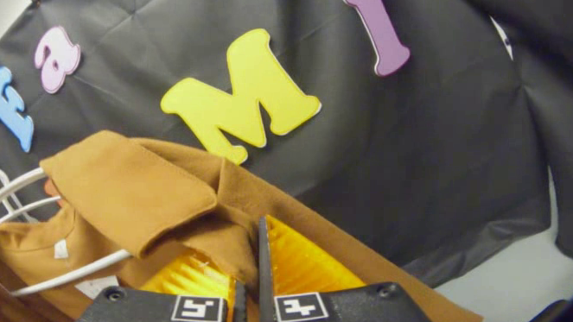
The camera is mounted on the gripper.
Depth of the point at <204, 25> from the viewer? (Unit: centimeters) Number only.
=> 63.2
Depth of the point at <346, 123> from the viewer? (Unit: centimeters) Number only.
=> 72.6
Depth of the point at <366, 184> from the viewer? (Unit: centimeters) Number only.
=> 80.3
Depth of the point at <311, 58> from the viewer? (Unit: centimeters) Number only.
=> 67.9
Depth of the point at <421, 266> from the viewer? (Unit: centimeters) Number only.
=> 95.4
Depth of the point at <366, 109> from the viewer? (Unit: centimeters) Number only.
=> 72.7
